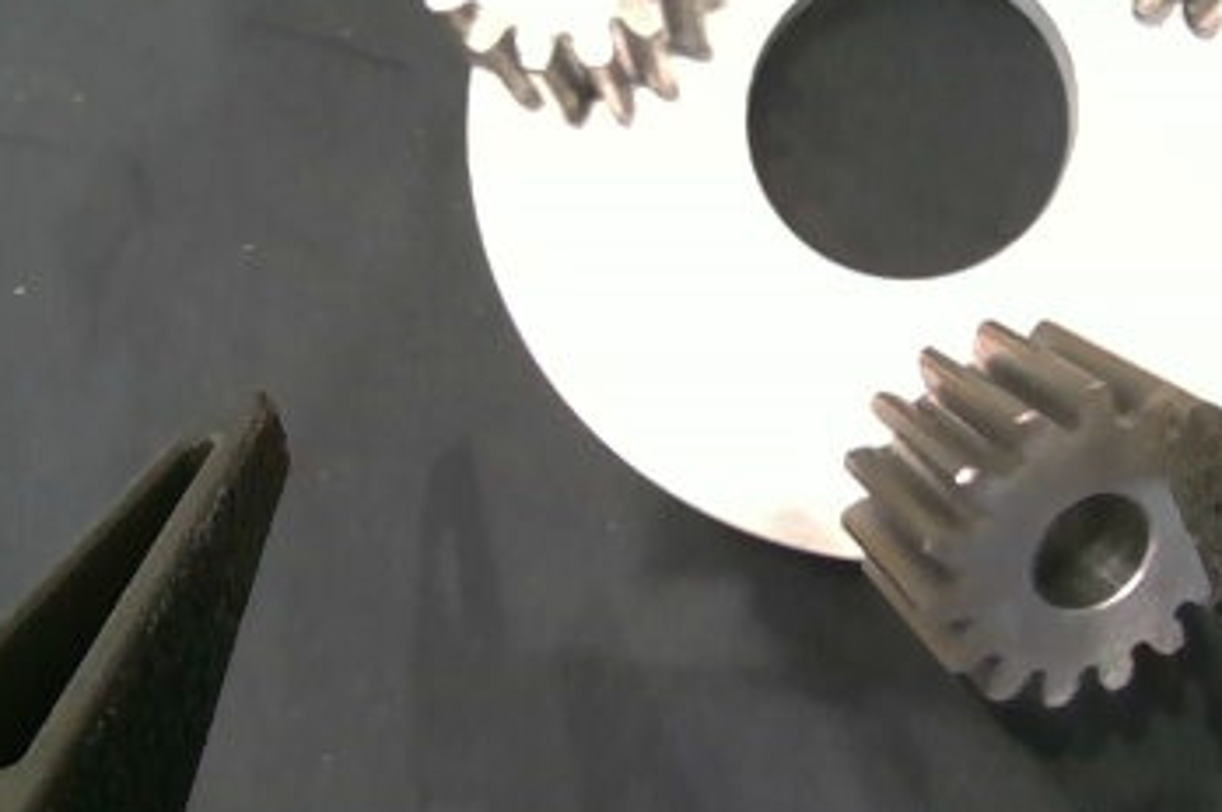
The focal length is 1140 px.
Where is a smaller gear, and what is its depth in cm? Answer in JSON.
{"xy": [1017, 526], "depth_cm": 13.4}
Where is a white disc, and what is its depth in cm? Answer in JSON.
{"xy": [719, 344], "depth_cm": 18.0}
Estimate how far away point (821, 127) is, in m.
0.18
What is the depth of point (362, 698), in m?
0.20
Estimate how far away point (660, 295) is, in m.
0.18
